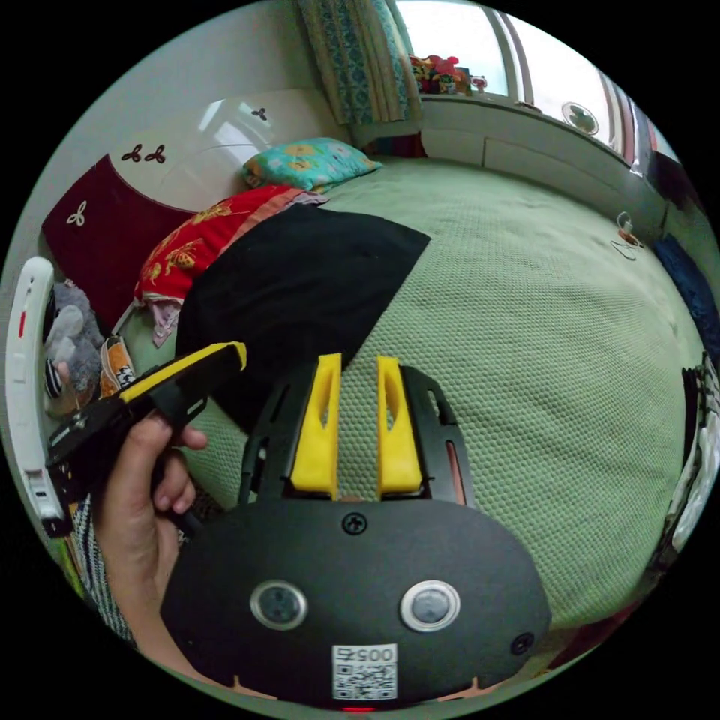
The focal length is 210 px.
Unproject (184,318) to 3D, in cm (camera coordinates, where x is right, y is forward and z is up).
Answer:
(-27.0, 24.3, 6.9)

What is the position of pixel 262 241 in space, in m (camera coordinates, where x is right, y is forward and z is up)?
(-0.157, 0.272, 0.190)

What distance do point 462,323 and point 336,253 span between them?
0.18 m

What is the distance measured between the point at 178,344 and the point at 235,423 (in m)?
0.17

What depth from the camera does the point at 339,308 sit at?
233 millimetres

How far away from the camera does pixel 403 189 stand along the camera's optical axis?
0.51 metres

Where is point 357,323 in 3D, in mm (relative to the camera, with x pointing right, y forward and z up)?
(-7, 233, 46)

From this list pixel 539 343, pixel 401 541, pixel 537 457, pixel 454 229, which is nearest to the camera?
pixel 401 541

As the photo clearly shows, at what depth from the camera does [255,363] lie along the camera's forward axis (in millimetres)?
215

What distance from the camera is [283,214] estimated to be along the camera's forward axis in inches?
12.24

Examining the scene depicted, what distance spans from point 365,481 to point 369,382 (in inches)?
3.77

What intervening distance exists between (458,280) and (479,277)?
3.4 cm

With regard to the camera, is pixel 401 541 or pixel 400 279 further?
pixel 400 279

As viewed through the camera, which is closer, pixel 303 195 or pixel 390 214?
pixel 390 214

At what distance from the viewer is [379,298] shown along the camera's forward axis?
249 millimetres

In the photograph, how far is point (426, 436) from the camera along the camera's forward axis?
7.3 centimetres

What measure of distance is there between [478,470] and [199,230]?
69.2cm

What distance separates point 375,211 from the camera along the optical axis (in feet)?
1.40

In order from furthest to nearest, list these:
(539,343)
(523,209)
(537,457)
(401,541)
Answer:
1. (523,209)
2. (539,343)
3. (537,457)
4. (401,541)

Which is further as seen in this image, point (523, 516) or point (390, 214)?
point (390, 214)

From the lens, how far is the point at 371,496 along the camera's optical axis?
16.2cm

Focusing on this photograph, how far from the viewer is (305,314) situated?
227 millimetres

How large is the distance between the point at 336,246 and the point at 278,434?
0.893 feet
